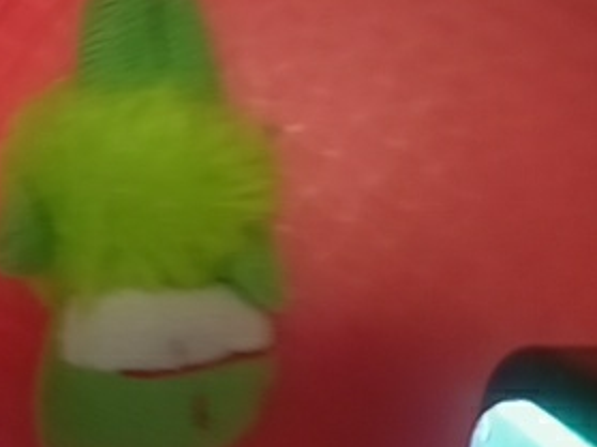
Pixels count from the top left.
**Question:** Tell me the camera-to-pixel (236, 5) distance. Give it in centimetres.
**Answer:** 14.7

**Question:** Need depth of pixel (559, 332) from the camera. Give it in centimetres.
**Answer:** 15.9

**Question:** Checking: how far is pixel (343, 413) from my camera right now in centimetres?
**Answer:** 15.5

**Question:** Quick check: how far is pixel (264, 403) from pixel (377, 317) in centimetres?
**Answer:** 3.0

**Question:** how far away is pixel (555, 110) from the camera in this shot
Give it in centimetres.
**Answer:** 15.6

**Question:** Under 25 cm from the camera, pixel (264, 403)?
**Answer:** yes

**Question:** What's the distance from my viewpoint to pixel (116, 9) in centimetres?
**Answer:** 14.3

